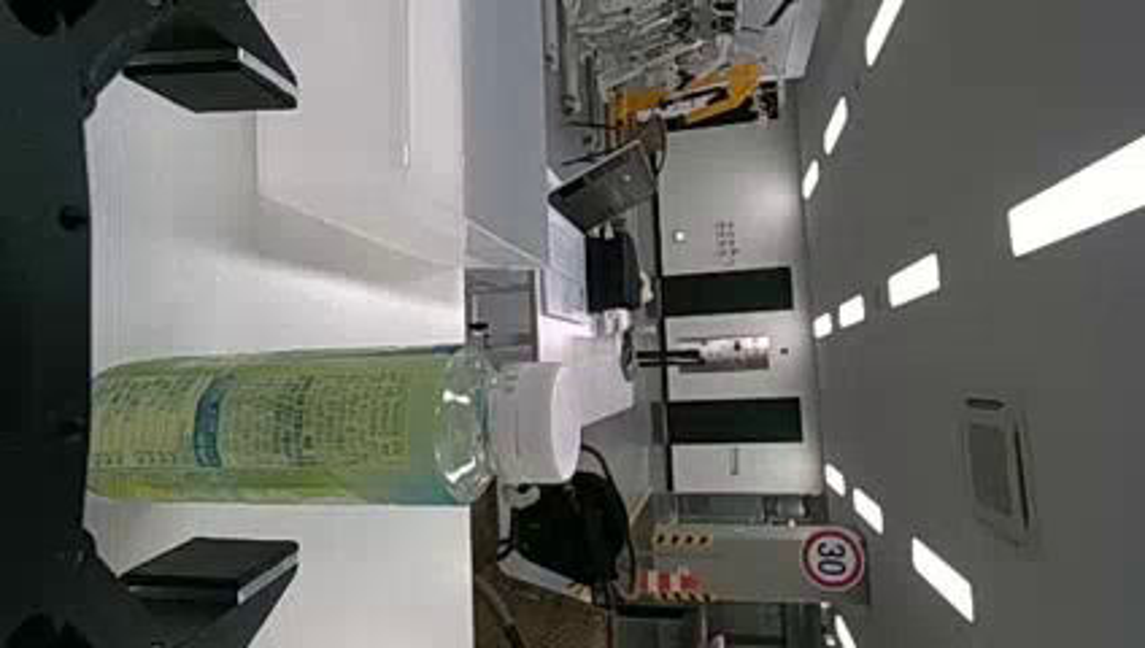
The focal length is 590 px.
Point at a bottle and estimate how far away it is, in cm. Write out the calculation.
Location: (395, 425)
Endpoints: (334, 352), (334, 503)
Size in pixels = 503 − 352 = 151 px
Physical size ≈ 4.9 cm
Depth = focal length × physical size / size in pixels = 590 × 4.9 / 151 = 19.1 cm
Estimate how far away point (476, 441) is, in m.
0.180
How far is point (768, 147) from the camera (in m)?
6.883
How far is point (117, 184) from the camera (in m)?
0.238
